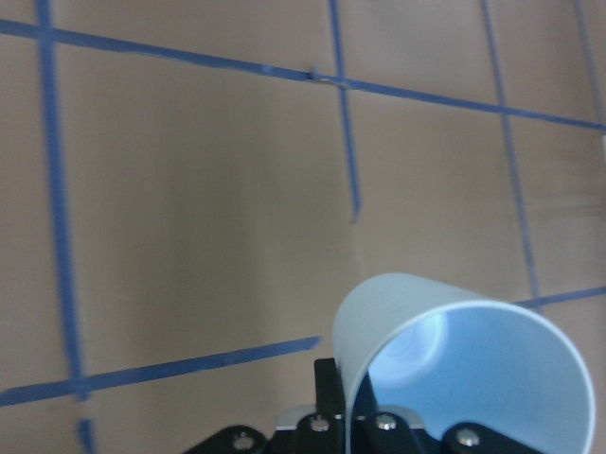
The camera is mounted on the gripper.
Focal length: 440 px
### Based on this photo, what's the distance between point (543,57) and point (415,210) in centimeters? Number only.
34.2

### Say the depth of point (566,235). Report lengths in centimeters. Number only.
57.5

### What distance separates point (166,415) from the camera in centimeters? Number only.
31.0

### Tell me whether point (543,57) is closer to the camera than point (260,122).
No

